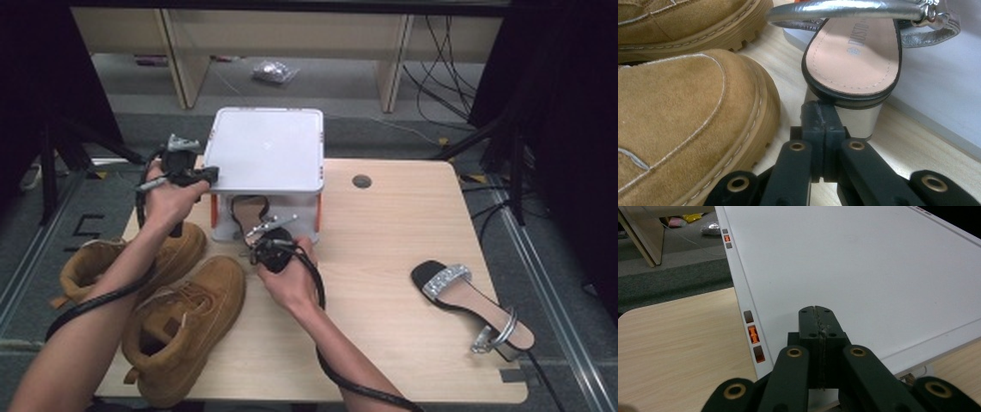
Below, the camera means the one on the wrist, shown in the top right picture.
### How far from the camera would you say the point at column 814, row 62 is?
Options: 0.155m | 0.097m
0.097m

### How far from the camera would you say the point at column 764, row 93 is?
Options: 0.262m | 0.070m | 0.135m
0.135m

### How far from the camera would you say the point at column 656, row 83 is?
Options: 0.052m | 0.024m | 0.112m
0.112m

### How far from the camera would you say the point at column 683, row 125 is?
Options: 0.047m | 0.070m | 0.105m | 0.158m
0.105m

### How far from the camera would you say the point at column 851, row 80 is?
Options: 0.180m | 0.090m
0.090m

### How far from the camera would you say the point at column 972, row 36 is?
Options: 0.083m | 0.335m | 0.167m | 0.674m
0.167m

